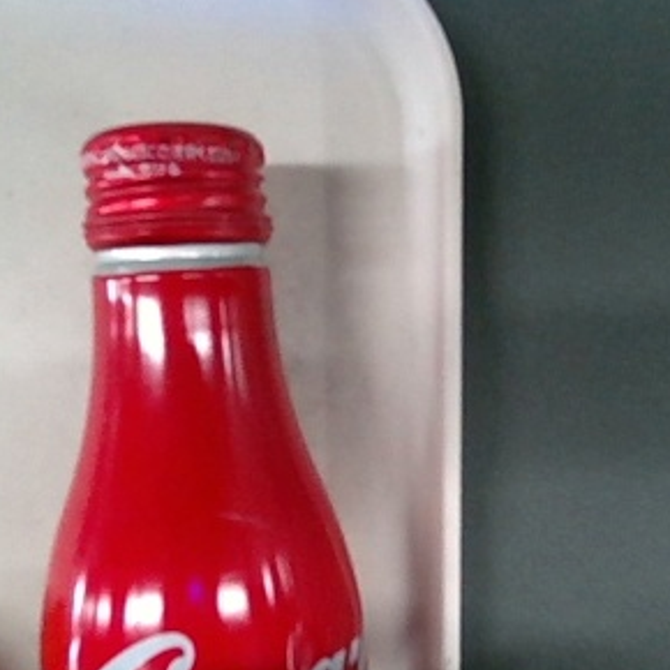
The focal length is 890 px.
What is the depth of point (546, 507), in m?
0.17
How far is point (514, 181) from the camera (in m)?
0.17
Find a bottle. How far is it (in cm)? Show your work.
Position in the image: (202, 652)
Edge pixels: (56, 541), (340, 536)
Size in pixels = √((340 - 56)² + (541 - 536)²) = 284 px
True size ≈ 4.2 cm
Depth = focal length · true size / size in pixels = 890 · 4.2 / 284 = 13.2 cm
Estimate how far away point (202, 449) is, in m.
0.12
